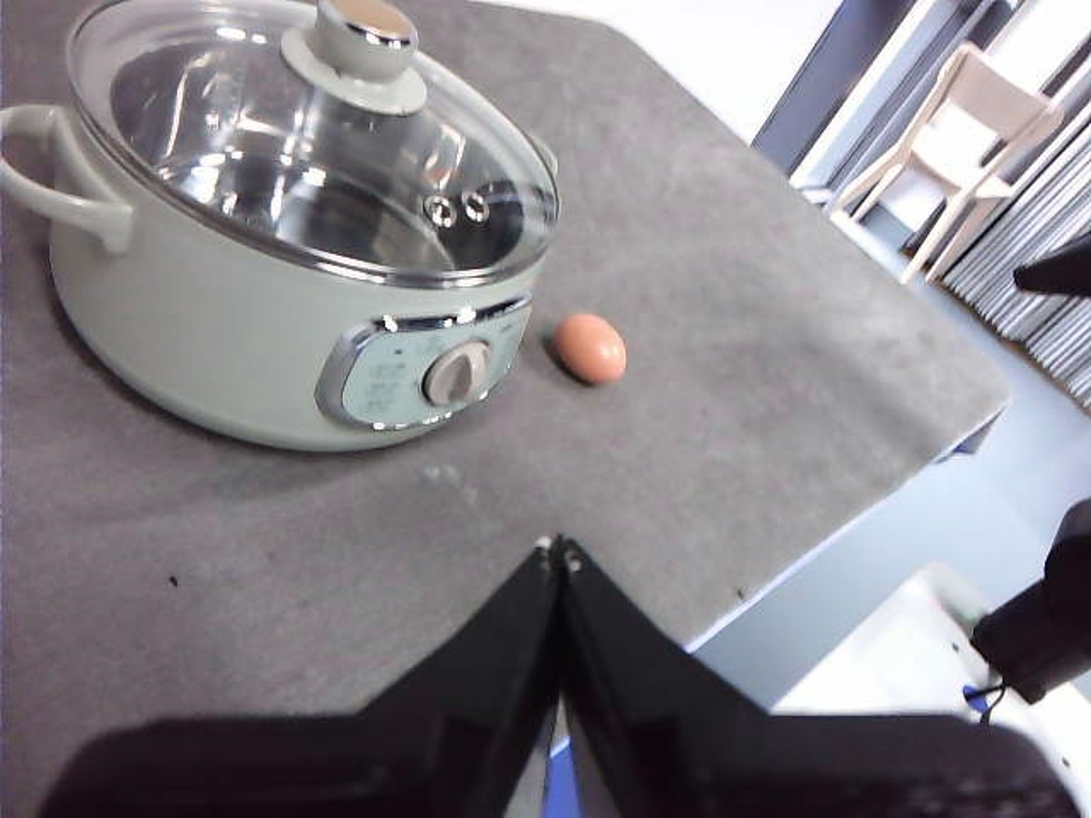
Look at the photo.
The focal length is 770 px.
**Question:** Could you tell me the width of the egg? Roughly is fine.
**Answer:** 60 mm

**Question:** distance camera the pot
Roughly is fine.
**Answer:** 342 mm

